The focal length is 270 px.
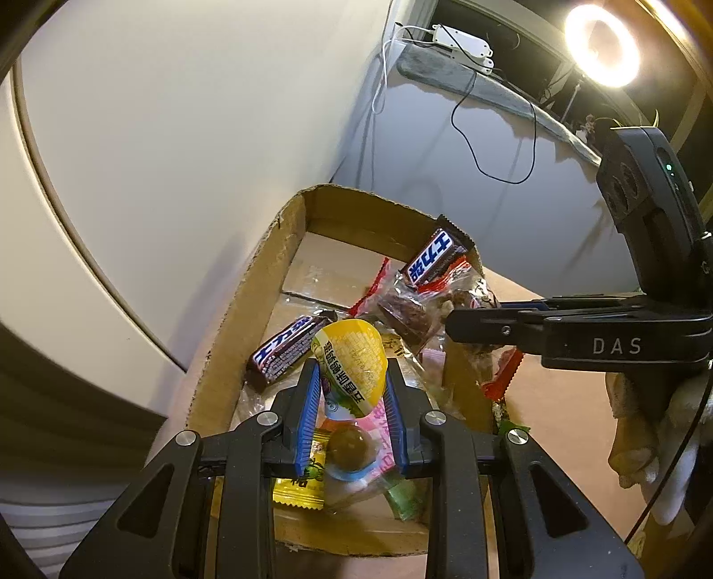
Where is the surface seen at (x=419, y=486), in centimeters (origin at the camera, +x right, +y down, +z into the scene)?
(4.9, 13.6, 16.0)

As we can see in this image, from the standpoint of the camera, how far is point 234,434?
0.221 feet

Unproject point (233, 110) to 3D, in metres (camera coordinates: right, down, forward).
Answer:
(-0.070, -0.111, 0.124)

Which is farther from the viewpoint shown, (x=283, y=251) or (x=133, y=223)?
(x=283, y=251)

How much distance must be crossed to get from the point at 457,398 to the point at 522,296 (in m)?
0.20

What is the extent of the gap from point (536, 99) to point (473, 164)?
44.7 cm

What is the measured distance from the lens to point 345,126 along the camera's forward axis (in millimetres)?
452

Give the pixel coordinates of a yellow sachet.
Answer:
(299, 495)

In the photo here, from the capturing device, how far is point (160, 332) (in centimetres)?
13.7

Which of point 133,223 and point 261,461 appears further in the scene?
point 133,223

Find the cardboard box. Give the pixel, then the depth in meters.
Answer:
[250, 290], 0.167 meters

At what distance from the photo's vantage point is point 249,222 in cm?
22.6

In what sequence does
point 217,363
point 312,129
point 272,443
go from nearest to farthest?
point 272,443, point 217,363, point 312,129

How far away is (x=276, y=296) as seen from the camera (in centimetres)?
21.7

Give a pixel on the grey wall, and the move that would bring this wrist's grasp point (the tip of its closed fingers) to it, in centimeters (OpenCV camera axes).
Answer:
(481,147), offset (29.7, -37.6, 37.5)

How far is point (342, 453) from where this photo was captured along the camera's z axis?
0.422 ft

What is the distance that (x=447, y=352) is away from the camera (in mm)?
225

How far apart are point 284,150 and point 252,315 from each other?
6.46 inches

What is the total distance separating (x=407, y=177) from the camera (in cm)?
63.0

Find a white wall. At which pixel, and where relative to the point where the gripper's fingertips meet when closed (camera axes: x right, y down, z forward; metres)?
[178, 134], offset (-0.080, -0.111, -0.038)

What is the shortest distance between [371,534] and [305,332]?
0.490 ft

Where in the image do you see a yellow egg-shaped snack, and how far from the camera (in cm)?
(350, 361), 10.1 cm

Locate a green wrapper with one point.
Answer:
(508,425)
